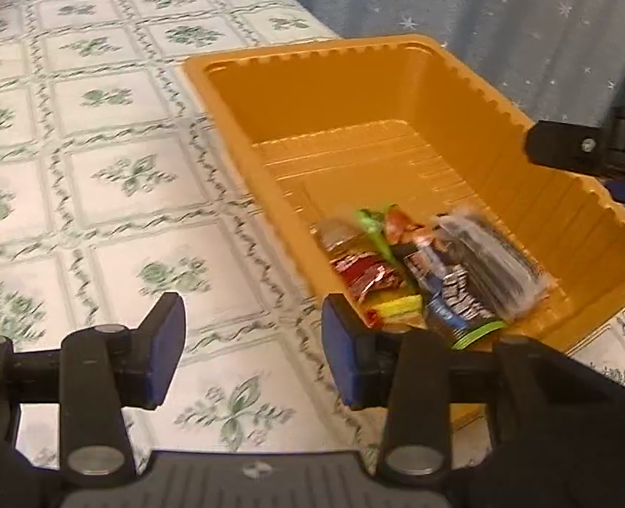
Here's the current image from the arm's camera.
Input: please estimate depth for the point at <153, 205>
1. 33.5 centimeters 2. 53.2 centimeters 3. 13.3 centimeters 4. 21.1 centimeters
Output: 1
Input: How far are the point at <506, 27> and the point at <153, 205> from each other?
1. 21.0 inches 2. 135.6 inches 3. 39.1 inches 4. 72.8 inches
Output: 3
